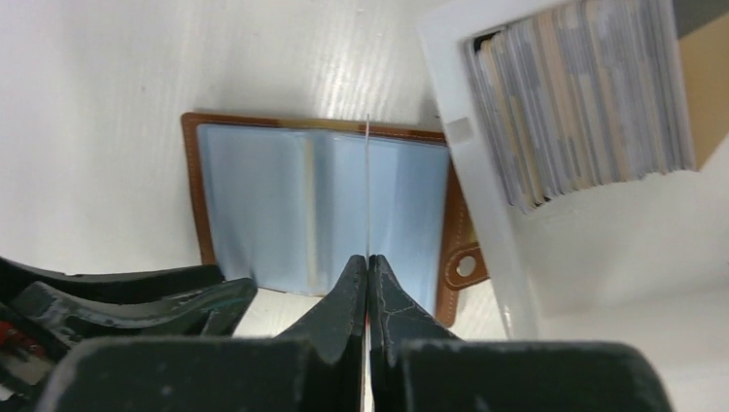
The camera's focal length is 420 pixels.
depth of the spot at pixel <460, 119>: 5.1 in.
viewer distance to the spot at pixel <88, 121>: 10.0 in.
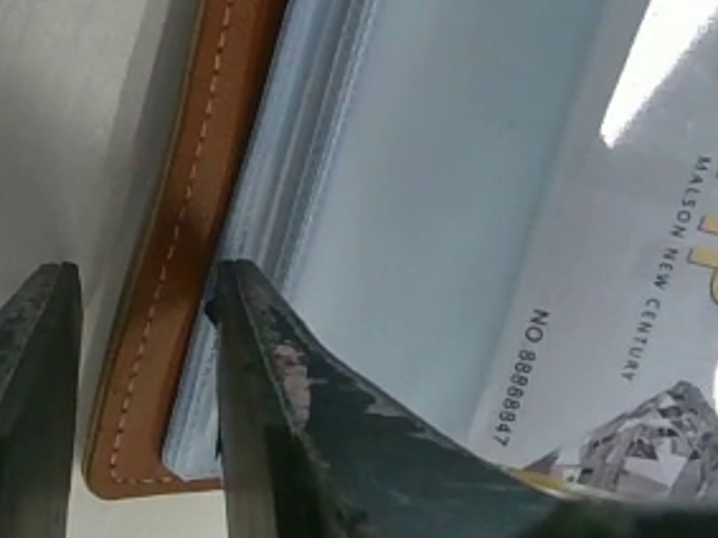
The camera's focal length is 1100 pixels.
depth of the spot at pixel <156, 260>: 5.9 in.
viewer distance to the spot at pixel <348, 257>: 6.3 in.
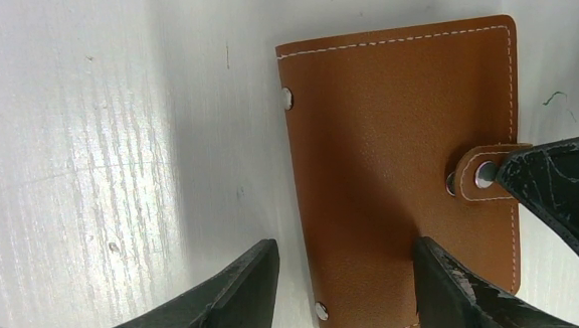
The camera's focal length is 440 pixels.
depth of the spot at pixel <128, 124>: 5.6 in.
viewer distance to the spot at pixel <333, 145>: 5.3 in.
